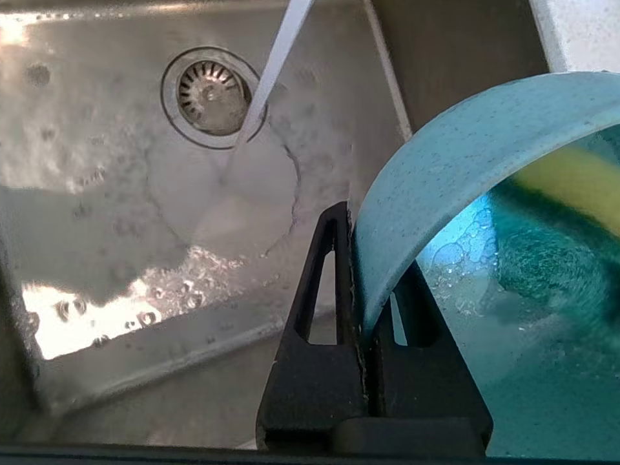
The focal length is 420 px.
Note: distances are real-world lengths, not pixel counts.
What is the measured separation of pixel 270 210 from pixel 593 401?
39.6cm

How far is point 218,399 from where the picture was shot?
36.1cm

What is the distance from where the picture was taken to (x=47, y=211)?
1.322 ft

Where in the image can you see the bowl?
(478, 128)

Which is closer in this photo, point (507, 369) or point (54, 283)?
point (507, 369)

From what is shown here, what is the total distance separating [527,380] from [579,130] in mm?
111

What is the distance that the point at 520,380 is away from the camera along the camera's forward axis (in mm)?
152

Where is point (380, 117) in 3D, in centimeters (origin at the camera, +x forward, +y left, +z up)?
(56.9, -9.5, 15.6)

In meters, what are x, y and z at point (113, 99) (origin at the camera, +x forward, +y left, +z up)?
(0.440, 0.205, 0.139)

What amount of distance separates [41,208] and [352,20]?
44.1cm

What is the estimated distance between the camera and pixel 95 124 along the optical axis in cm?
43.0

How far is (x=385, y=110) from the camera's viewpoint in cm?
57.4

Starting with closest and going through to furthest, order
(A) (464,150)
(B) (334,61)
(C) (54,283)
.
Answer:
(A) (464,150) < (C) (54,283) < (B) (334,61)

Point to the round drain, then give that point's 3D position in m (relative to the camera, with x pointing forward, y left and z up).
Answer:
[213,97], at (0.484, 0.111, 0.155)

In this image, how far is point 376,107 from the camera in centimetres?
56.8

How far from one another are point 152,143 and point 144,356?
22.2cm

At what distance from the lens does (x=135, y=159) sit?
44.3 centimetres

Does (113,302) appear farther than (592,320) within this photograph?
Yes

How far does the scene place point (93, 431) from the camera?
0.336 m
